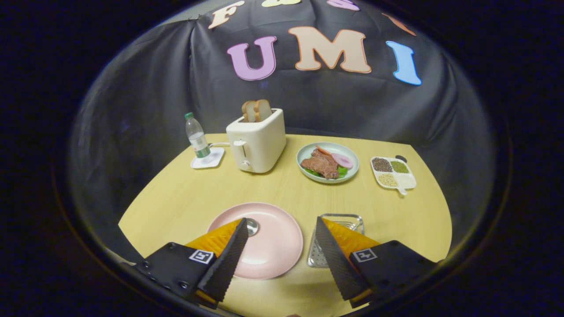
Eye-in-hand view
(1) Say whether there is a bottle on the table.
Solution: Yes, there is.
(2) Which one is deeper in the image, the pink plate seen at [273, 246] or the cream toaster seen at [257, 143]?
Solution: cream toaster
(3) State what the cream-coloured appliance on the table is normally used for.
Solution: Toasting bread
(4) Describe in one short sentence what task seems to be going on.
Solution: The gripper seems to be preparing or serving a meal at a table.
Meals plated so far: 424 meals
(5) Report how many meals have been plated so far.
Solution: So far, 424 meals have been plated.
